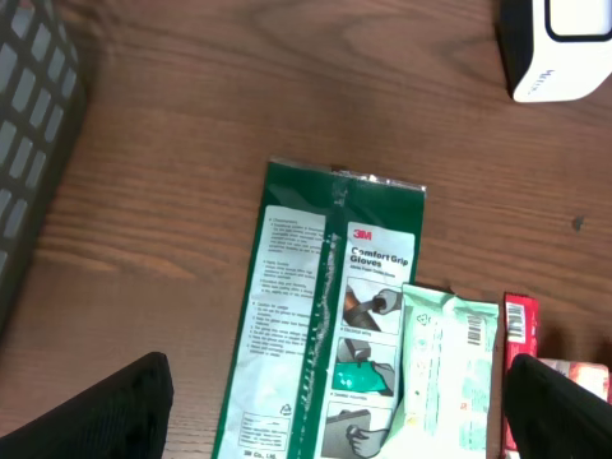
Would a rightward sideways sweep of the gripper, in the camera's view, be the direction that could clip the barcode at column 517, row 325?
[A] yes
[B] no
[A] yes
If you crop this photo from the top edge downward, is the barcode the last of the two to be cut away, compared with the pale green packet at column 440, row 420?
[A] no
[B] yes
[A] no
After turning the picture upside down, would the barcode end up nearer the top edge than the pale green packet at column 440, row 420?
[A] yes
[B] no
[B] no
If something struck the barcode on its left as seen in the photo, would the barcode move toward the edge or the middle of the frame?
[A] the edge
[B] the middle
[A] the edge
